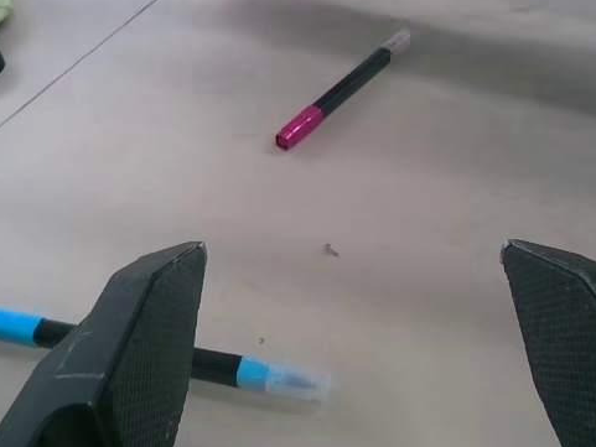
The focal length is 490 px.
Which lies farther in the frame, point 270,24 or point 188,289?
point 270,24

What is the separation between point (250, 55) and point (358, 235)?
165mm

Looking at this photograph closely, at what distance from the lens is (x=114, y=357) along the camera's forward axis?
0.203 feet

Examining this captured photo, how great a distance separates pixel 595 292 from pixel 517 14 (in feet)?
1.152

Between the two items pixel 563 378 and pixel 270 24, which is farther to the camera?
pixel 270 24

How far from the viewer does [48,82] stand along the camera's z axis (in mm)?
305

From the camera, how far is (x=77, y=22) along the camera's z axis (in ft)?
1.167

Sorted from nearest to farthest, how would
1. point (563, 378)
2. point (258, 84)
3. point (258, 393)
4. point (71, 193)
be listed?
point (563, 378) < point (258, 393) < point (71, 193) < point (258, 84)

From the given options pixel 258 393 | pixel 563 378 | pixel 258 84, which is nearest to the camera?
pixel 563 378

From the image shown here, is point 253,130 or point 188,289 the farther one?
point 253,130

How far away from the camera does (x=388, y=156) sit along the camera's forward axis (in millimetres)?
252

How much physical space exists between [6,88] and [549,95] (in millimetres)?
326

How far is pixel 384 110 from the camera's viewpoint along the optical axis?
0.278m

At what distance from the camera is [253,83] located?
11.72 inches

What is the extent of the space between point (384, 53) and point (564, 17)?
0.511ft

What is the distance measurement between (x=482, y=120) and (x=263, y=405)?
0.641ft

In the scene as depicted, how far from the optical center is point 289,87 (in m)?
0.294

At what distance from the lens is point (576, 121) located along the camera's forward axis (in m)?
0.270

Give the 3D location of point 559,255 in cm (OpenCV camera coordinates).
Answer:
(4.6, 0.6, 8.5)

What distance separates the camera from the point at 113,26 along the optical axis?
13.82 inches

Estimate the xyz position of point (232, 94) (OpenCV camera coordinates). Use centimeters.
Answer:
(-3.8, -7.6, 29.0)

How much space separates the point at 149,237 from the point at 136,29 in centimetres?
19.9

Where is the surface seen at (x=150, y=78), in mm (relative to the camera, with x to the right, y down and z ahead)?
(-90, -89, 304)
